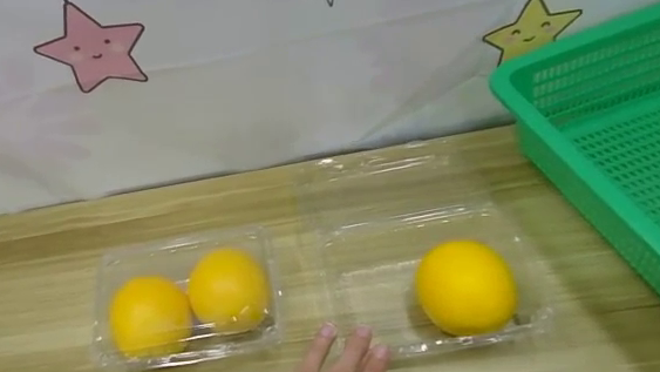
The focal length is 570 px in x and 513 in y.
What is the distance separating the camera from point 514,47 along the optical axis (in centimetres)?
61.2

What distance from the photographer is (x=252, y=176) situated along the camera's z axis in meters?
0.639

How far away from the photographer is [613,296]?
0.525m

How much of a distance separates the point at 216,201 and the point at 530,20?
0.360 m

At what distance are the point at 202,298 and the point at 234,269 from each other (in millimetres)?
40

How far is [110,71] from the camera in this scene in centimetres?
52.5

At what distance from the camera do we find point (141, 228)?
61.8 cm

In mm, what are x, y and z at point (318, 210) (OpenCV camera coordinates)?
(-14, 29, 605)

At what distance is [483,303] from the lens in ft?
1.558

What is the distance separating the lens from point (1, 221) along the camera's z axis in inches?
25.39

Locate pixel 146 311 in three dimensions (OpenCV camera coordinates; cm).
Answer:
(-16.1, 12.3, 48.0)

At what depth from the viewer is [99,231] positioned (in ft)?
2.035

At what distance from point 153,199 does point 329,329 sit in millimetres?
290

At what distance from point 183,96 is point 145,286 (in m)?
0.214

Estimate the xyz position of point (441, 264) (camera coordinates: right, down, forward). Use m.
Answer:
(0.089, 0.072, 0.494)

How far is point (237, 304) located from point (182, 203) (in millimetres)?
199

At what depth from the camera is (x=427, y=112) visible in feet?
2.174
